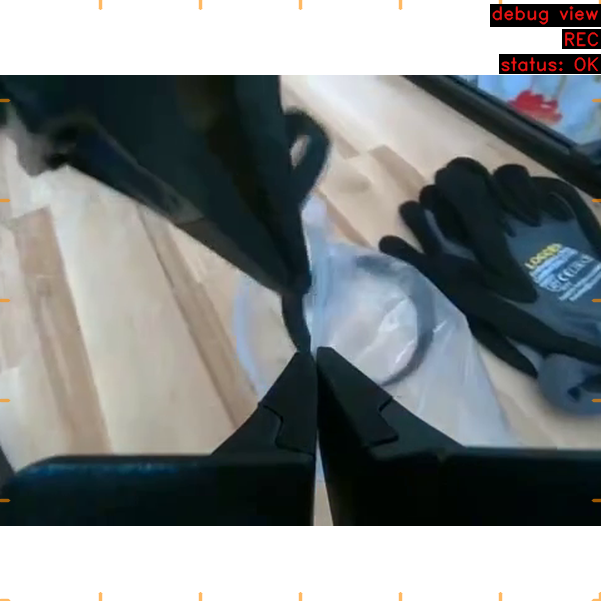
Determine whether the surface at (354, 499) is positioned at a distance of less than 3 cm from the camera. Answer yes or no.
No
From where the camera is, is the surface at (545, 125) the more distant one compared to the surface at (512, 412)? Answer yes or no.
Yes
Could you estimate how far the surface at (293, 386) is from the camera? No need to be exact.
Approx. 8 cm
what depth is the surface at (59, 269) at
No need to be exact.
Approx. 31 cm
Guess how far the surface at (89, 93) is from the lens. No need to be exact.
Approx. 8 cm
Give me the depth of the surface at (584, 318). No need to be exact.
Approx. 26 cm
